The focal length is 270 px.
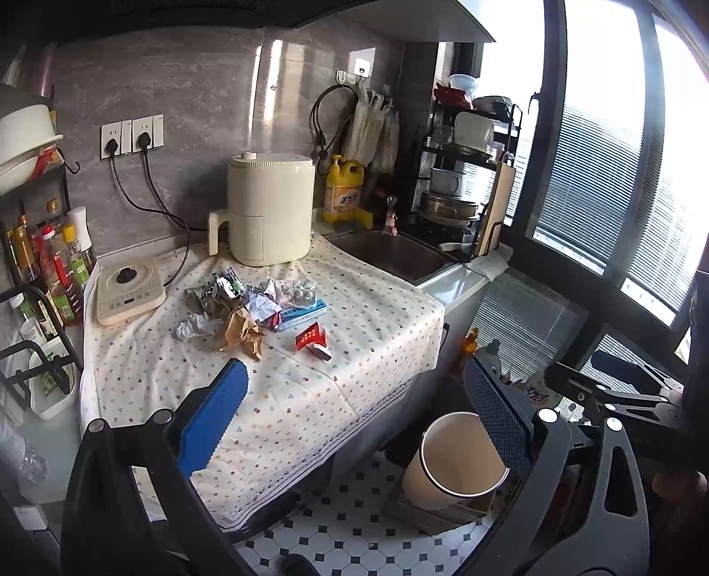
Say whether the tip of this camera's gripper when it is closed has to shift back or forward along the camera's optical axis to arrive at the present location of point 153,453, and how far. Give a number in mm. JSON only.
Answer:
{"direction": "back", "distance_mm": 82}

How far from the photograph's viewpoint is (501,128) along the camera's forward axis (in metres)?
0.711

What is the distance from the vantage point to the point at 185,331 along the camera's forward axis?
0.402m

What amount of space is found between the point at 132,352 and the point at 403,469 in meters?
1.218

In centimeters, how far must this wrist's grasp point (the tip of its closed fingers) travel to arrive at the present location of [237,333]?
31.5

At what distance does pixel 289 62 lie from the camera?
1.956ft

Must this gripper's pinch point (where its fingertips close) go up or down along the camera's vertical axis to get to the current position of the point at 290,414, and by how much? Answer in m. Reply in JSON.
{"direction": "down", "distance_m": 0.150}

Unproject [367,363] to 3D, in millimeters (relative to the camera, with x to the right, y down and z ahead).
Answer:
(21, 132, 438)

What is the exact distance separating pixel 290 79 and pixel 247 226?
1.616 ft

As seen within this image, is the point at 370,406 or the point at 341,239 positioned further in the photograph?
the point at 341,239

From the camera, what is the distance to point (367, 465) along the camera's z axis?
1.065m

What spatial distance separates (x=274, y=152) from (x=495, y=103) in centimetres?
70.2

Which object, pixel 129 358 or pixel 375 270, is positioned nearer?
pixel 129 358

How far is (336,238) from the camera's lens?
2.836 ft

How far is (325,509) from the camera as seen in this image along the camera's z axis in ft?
2.793

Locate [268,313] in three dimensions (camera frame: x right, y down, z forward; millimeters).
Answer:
(-139, 49, 428)

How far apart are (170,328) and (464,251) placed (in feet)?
2.706

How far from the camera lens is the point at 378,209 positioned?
101.0cm

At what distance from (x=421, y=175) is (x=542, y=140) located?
49.8cm

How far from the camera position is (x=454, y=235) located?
89.4 centimetres

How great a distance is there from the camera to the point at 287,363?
0.402m

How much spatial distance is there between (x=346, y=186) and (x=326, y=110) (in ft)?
0.917

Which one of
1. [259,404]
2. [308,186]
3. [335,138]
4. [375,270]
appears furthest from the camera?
[335,138]

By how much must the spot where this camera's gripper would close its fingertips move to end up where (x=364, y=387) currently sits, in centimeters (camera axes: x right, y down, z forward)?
(1.8, 14.9, 32.8)

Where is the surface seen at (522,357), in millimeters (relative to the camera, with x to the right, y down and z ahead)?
(717, 313, 970)

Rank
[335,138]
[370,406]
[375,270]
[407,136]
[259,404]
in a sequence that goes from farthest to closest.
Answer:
1. [407,136]
2. [335,138]
3. [375,270]
4. [370,406]
5. [259,404]

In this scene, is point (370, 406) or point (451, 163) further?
point (451, 163)
